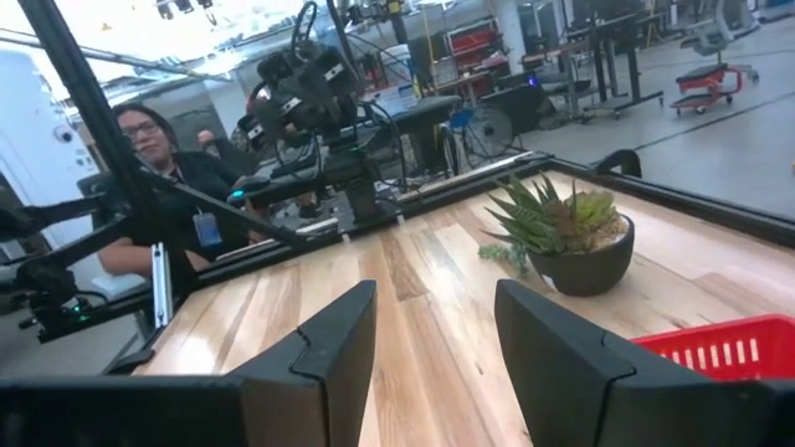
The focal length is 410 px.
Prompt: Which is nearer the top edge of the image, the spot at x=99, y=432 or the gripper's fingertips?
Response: the gripper's fingertips

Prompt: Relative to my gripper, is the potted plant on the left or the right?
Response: right

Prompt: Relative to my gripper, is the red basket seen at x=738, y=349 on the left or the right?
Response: right

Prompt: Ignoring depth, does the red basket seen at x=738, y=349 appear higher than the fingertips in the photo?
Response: no

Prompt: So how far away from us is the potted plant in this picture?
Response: 37 cm

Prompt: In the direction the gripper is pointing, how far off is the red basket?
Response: 11 cm

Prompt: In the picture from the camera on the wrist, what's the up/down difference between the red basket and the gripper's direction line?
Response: down: 10 cm

